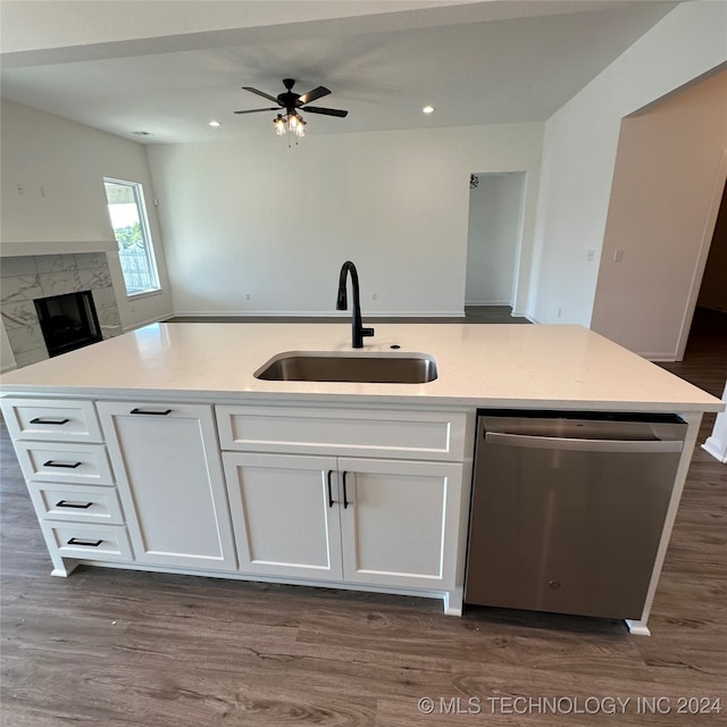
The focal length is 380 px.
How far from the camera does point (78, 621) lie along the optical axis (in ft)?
4.91

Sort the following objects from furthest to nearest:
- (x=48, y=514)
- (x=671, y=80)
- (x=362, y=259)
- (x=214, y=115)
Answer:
(x=362, y=259) → (x=214, y=115) → (x=671, y=80) → (x=48, y=514)

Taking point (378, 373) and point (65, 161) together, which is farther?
point (65, 161)

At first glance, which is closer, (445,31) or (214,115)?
(445,31)

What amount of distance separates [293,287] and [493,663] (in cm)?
612

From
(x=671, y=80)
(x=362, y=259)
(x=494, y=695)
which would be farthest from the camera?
(x=362, y=259)

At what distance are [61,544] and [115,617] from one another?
0.41 meters

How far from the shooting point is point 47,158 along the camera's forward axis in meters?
4.62

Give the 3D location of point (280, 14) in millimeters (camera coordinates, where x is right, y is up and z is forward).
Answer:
(-399, 1669, 1839)

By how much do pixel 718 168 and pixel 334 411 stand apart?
4.47 meters

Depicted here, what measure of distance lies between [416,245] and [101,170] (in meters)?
4.69

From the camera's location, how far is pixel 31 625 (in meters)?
1.49

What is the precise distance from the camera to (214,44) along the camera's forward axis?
80.5 inches

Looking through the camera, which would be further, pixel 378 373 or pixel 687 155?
pixel 687 155

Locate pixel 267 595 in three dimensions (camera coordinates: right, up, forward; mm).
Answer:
(-393, -951, 1575)

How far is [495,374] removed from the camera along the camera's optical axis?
4.33 feet

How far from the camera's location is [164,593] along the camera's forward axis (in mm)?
1604

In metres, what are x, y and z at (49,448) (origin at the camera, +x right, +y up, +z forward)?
(-1.21, -0.32, 1.48)

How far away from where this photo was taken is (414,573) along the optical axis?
1.43 metres

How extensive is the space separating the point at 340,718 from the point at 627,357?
1561 millimetres

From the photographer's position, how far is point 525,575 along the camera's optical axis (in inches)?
52.4

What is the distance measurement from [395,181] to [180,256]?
3.96 m

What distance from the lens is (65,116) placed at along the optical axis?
474 centimetres
